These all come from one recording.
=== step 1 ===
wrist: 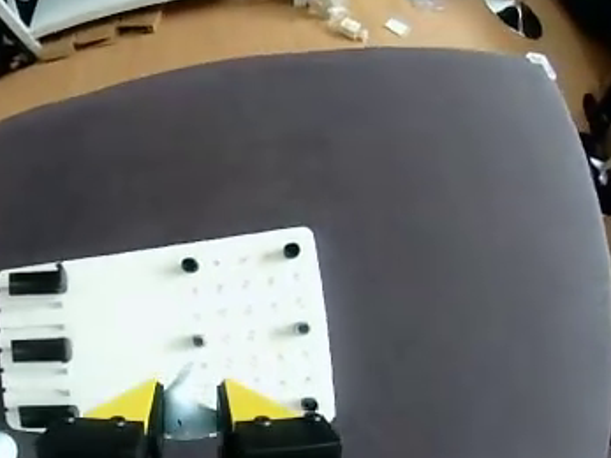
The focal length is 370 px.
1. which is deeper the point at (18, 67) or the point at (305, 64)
point at (18, 67)
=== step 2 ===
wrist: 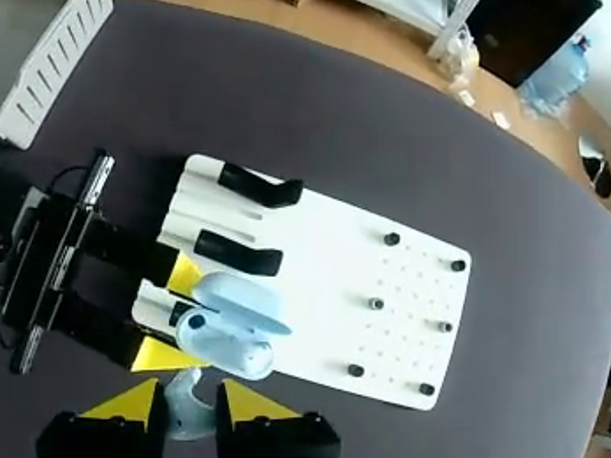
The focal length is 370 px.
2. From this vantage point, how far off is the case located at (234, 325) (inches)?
6.5
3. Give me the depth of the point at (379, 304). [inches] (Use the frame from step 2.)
12.7
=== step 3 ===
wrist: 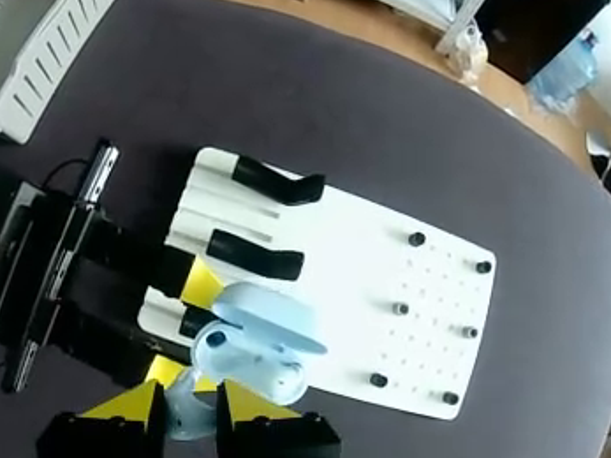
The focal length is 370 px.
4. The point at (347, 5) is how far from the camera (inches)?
52.9
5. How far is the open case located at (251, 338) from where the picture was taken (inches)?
5.5
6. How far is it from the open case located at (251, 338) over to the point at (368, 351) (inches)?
7.0
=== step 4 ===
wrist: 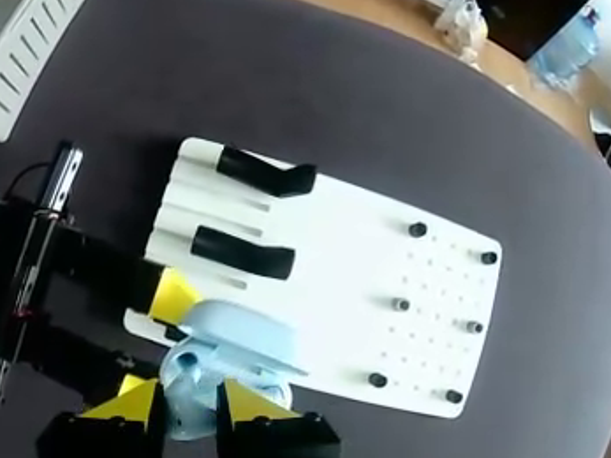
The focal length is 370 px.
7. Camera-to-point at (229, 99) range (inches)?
11.7
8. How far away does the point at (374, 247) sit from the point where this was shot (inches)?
11.5
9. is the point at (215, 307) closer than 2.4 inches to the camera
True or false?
false
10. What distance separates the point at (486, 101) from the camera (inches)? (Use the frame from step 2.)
56.5
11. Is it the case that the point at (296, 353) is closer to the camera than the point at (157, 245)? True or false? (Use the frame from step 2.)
false
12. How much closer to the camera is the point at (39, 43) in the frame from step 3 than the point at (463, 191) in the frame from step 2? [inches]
6.3
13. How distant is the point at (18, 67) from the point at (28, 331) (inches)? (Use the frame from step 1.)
61.7
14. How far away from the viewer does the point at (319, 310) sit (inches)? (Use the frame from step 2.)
12.5
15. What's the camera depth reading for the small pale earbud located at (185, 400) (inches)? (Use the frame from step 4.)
4.1
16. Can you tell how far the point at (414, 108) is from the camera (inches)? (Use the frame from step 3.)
14.3
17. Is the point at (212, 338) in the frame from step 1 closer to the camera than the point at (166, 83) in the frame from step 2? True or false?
true
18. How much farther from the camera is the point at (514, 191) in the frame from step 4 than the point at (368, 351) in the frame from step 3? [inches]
1.9
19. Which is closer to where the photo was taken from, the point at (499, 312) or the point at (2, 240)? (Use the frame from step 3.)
point at (2, 240)
